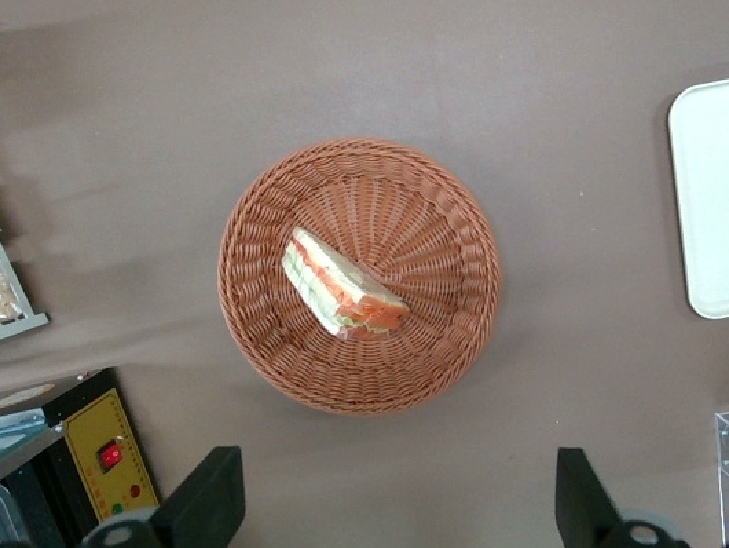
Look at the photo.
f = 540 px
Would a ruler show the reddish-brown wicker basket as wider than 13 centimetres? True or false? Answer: true
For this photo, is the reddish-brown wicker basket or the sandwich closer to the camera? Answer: the sandwich
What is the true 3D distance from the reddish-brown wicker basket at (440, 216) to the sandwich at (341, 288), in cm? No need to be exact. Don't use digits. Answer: fifteen centimetres
